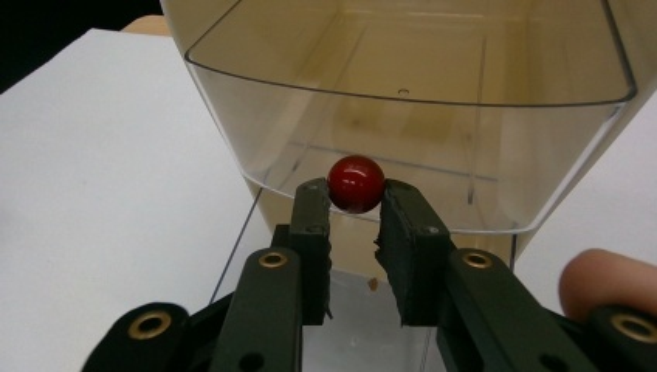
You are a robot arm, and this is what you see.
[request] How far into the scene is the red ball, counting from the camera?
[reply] About 4.0 inches from the camera.
